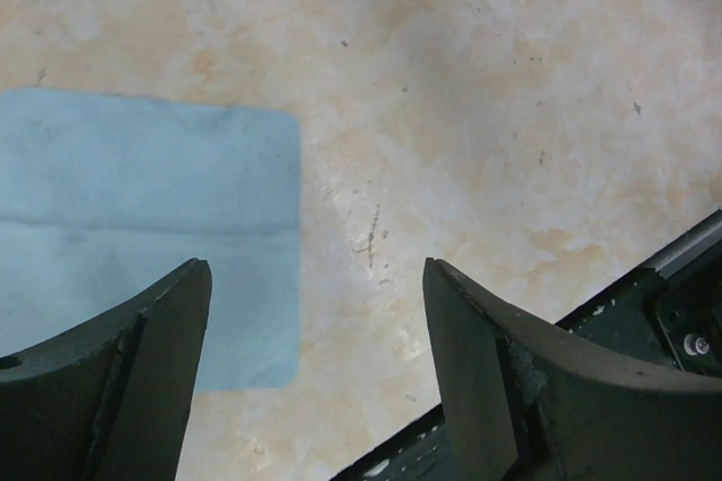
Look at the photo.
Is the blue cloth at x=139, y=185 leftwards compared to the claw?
yes

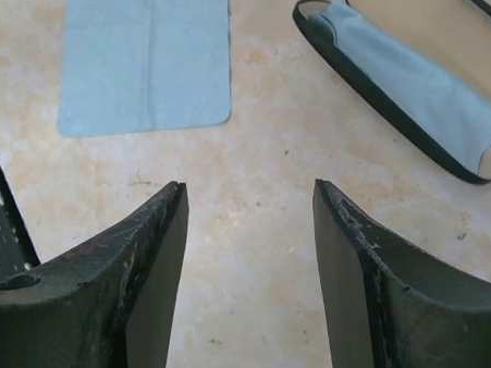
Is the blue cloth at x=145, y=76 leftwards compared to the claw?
yes

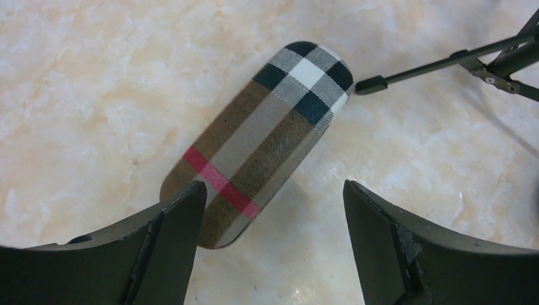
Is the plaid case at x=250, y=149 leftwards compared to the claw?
yes

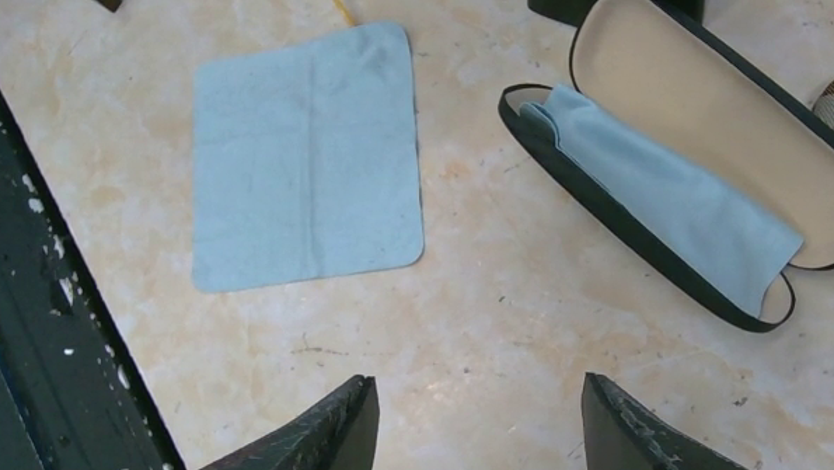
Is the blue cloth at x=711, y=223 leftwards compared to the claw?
no

